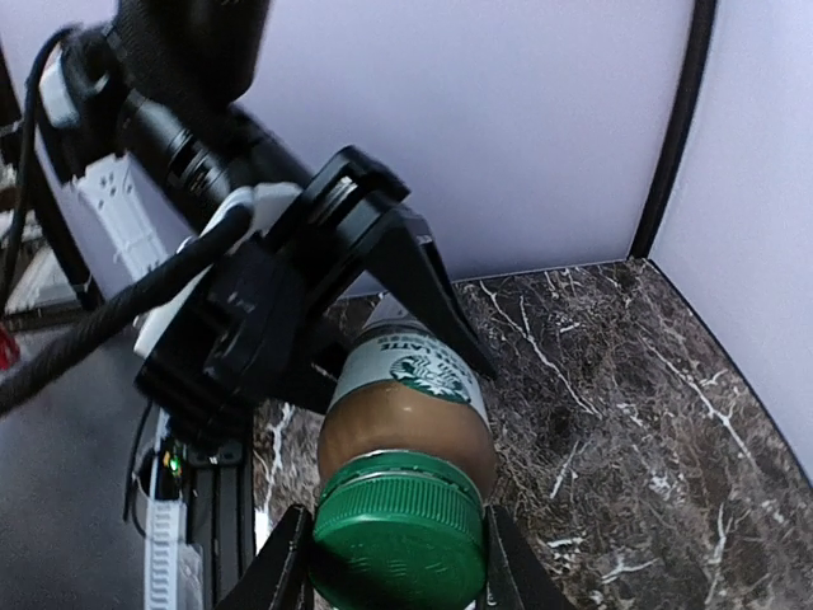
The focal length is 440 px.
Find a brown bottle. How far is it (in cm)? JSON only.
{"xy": [408, 394], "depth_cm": 11.3}
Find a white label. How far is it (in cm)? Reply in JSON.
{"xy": [413, 359], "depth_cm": 13.0}
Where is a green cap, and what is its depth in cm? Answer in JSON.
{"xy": [399, 540], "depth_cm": 7.7}
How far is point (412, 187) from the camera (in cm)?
61.1
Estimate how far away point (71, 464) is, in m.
0.44
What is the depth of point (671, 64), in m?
0.53
